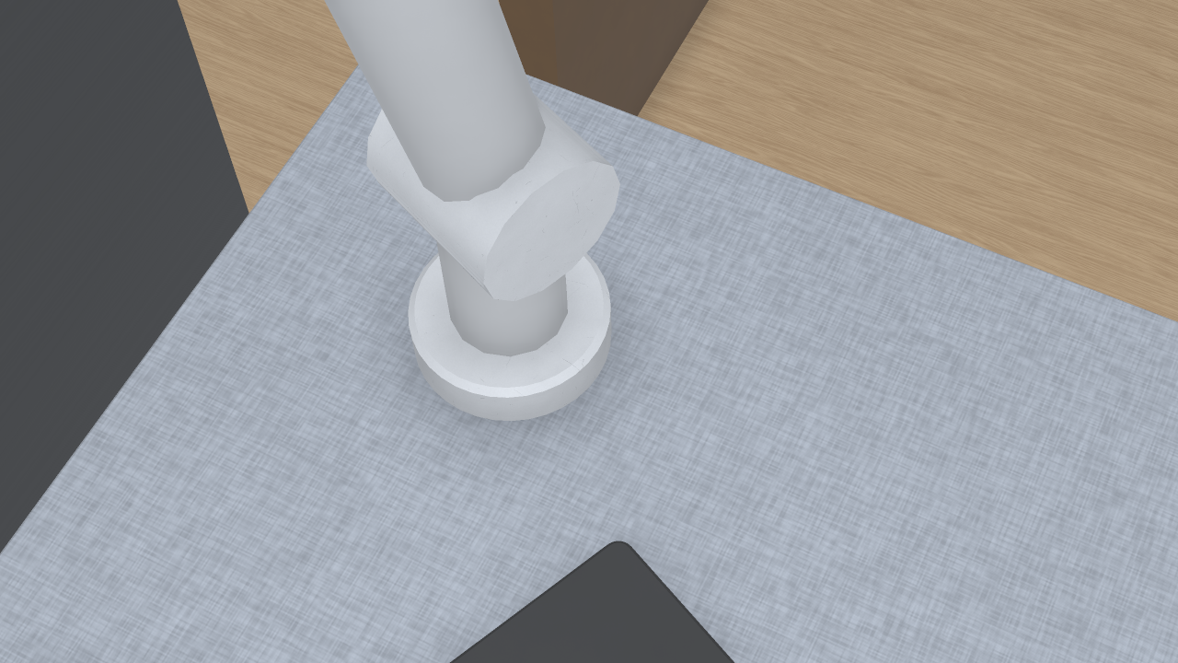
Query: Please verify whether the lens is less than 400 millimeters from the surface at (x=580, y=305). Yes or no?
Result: no
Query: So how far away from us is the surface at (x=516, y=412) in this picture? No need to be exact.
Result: Roughly 962 millimeters from the viewpoint.
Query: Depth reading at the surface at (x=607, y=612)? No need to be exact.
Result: It's roughly 900 millimeters from the lens.
